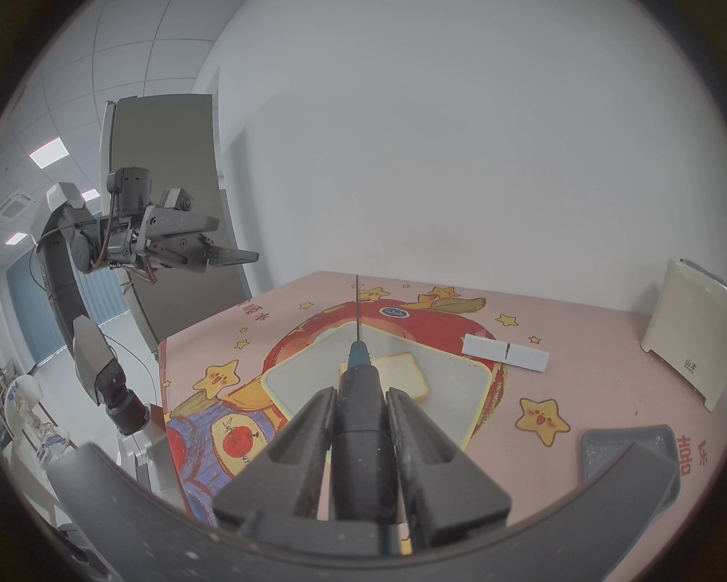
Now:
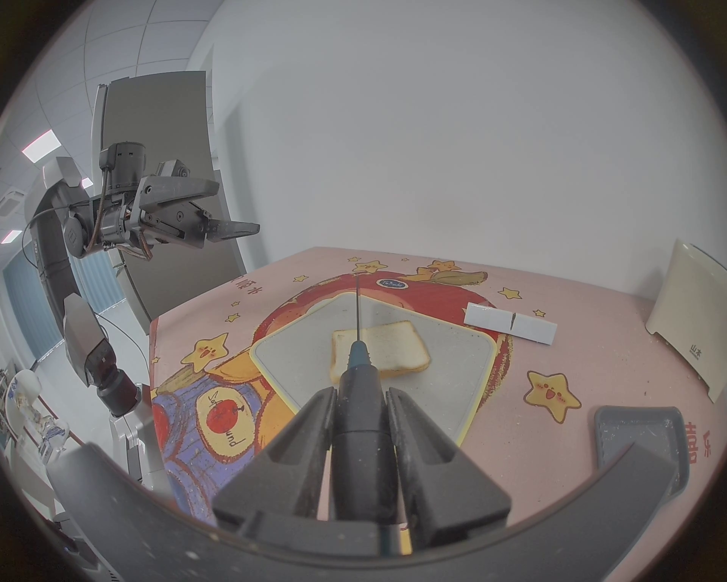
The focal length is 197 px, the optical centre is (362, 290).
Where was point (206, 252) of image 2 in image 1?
[209, 276]
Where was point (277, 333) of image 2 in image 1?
[286, 362]
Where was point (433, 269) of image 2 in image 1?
[434, 297]
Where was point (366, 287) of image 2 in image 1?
[370, 315]
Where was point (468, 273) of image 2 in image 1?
[467, 299]
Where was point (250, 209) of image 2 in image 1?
[255, 232]
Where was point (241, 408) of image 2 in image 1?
[256, 435]
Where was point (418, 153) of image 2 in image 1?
[417, 184]
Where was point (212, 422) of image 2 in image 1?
[229, 447]
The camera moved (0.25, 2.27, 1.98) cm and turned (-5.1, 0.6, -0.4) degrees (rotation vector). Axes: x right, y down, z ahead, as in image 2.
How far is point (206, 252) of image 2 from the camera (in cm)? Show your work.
In image 1: (209, 276)
Lens distortion: too large to triangulate
Depth by eye ~ 74.0 cm
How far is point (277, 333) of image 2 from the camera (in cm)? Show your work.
In image 1: (286, 362)
Lens distortion: small
Without the rotation = (286, 362) rotated by (5.1, -0.6, 0.4) degrees = (285, 342)
Disparity in y = 342 - 333 = 9 px, too small to triangulate
Depth by eye ~ 26.4 cm
